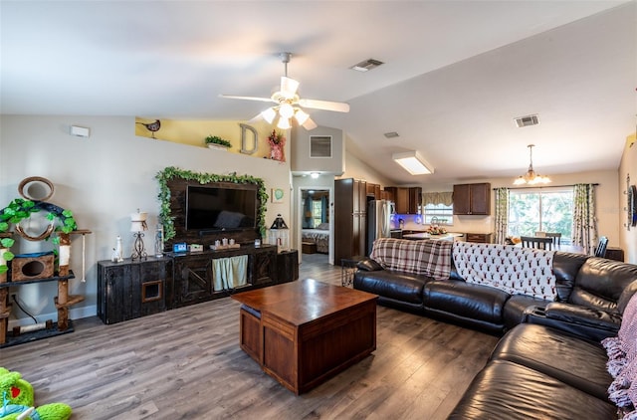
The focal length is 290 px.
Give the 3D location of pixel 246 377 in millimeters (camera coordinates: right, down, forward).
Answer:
(-598, 1389, 2412)

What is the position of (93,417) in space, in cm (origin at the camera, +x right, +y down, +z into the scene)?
(-151, 139, 195)

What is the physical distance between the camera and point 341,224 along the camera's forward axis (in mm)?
7309

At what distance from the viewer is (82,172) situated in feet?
12.1

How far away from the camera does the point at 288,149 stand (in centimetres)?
622

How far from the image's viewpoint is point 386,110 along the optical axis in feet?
17.5

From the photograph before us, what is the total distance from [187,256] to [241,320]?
179cm

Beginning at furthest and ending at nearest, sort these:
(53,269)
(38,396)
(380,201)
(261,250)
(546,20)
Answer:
(380,201)
(261,250)
(53,269)
(546,20)
(38,396)

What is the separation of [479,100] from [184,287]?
523cm

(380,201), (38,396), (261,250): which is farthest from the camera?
(380,201)

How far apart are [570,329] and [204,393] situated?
2.81 meters

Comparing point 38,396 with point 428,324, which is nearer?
point 38,396

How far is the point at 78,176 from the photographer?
366cm

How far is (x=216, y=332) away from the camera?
10.8ft

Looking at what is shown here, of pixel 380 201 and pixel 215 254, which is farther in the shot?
pixel 380 201

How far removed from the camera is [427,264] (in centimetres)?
414

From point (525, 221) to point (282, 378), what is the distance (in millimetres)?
7795

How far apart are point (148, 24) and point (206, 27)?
0.38 m

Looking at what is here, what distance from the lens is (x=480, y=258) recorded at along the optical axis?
150 inches

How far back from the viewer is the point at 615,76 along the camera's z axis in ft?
11.7

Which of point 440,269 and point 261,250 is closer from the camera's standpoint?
point 440,269

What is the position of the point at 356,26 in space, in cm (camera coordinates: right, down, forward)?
(32, -153, 243)

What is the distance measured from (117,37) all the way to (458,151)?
6.35 meters
